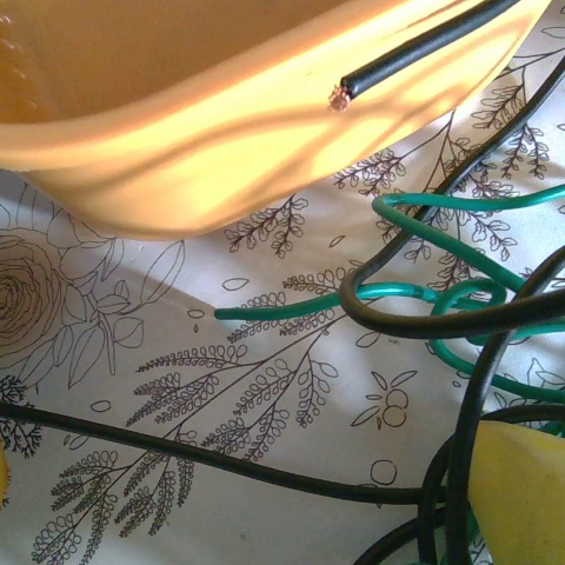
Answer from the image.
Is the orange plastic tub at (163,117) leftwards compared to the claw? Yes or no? Yes
